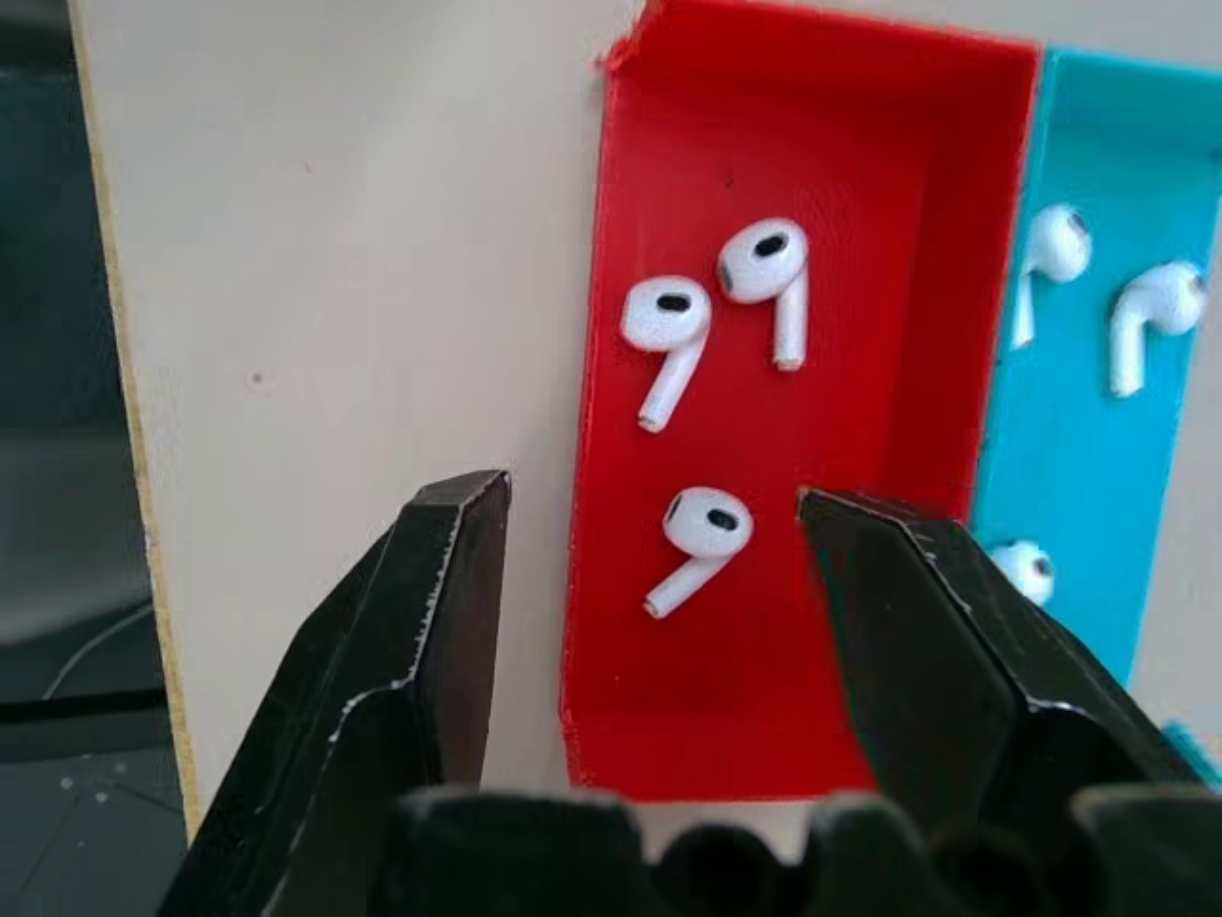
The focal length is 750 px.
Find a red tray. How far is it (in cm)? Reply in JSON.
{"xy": [902, 344], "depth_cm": 17.4}
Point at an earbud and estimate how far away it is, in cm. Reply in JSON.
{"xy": [707, 524], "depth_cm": 16.3}
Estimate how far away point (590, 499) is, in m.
0.170
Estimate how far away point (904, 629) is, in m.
0.075
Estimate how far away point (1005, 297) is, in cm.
14.9
